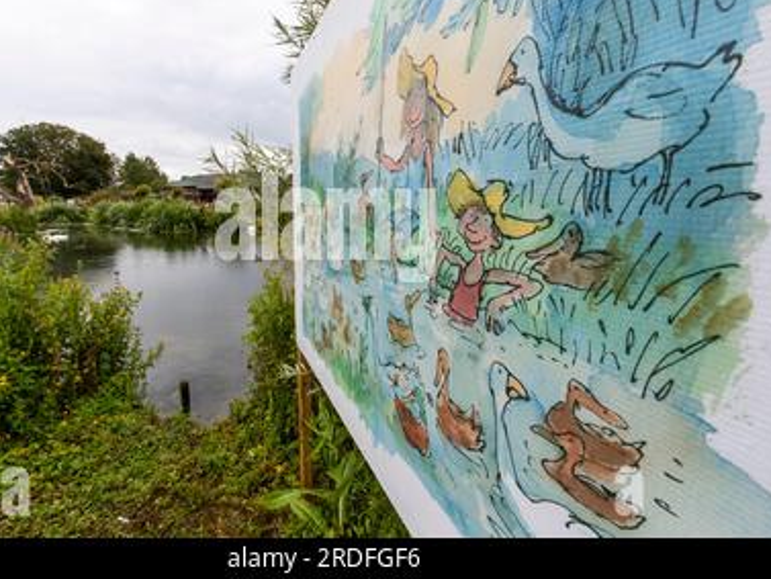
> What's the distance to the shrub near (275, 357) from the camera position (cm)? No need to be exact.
371
